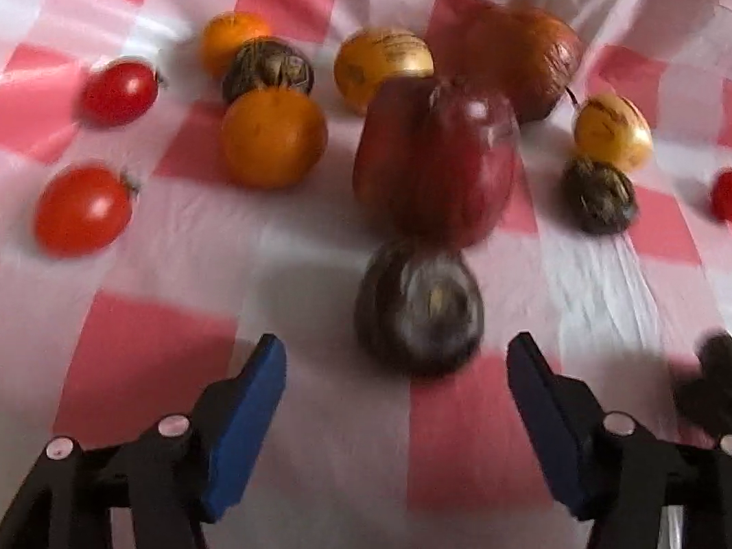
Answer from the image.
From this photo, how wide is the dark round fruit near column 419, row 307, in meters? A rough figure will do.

Approximately 0.04 meters.

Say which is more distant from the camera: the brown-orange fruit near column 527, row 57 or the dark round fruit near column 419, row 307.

That would be the brown-orange fruit.

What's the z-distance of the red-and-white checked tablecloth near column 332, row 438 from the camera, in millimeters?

The depth is 114 millimeters.

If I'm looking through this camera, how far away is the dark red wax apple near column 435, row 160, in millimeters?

126 millimeters, roughly.

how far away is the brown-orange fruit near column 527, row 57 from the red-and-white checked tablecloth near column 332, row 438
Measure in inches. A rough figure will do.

They're about 7 inches apart.

